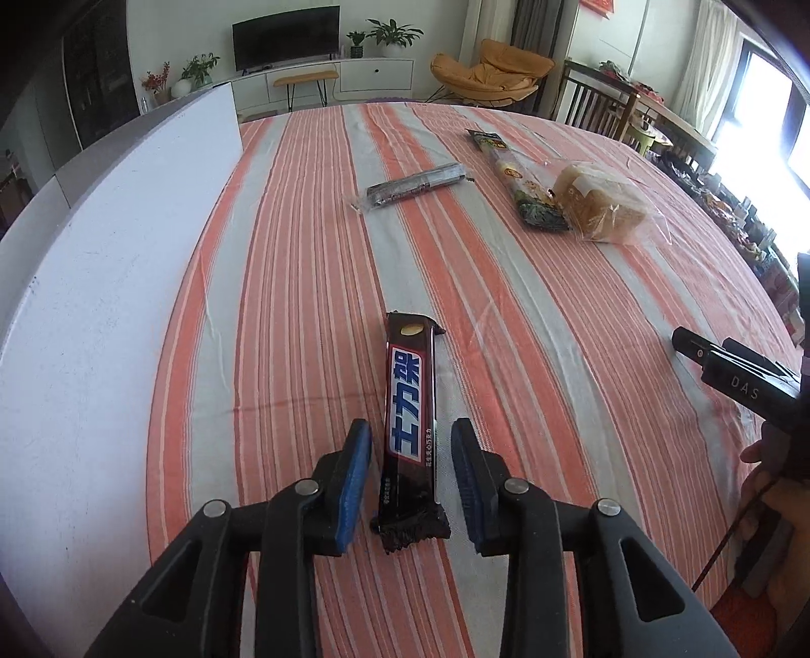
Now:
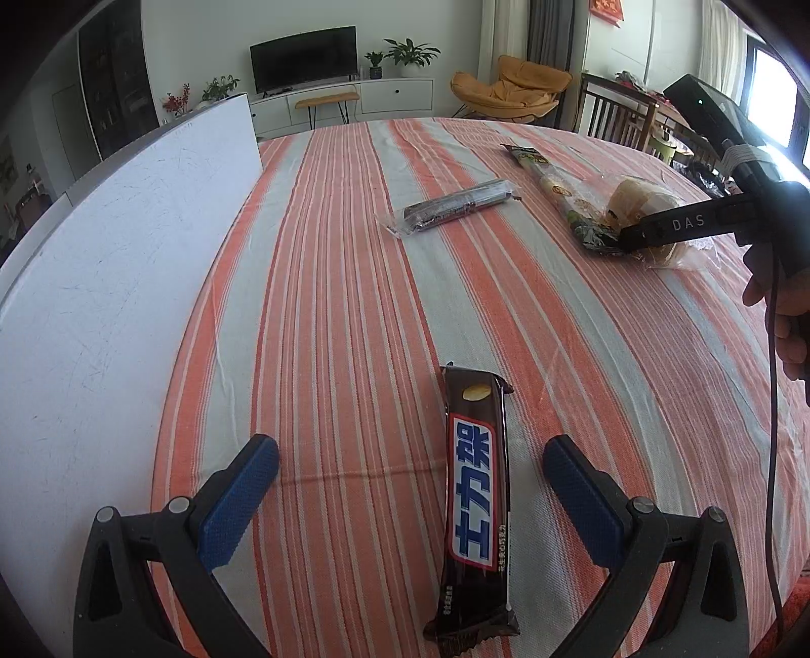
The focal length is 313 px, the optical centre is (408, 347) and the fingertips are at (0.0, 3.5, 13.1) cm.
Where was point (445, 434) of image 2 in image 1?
[386, 361]
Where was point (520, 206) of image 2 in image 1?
[473, 186]
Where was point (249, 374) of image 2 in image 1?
[234, 326]
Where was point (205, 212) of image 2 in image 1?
[193, 193]
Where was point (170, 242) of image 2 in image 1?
[162, 220]
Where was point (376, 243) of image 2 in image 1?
[341, 217]
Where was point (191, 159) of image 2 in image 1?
[178, 149]
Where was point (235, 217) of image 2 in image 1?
[218, 196]
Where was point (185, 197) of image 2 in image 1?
[176, 180]
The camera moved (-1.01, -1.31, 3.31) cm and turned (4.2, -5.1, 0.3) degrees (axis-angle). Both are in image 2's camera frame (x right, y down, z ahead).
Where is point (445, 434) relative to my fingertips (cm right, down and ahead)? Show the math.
Same point in image 1: (386, 361)
Lens distortion: too large to triangulate
Estimated depth ≈ 11.6 cm
Right of the camera = (x - centre x) * depth / focal length = (445 - 408) * 11.6 / 313 = 1.4 cm
Down from the camera = (y - centre y) * depth / focal length = (434 - 347) * 11.6 / 313 = 3.2 cm
Offset = (right, down, depth) - fingertips = (1.4, 3.2, 11.6) - (0.0, 3.5, 13.1) = (1.4, -0.3, -1.5) cm
Between the fingers? yes
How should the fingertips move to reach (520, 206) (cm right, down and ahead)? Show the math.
Same point in image 1: (473, 186)
Lens distortion: too large to triangulate
Estimated depth ≈ 22.1 cm
Right of the camera ≈ 9.0 cm
Down from the camera ≈ -11.4 cm
Offset = (right, down, depth) - fingertips = (9.0, -11.4, 22.1) - (0.0, 3.5, 13.1) = (9.0, -14.9, 9.0) cm
Between the fingers? no
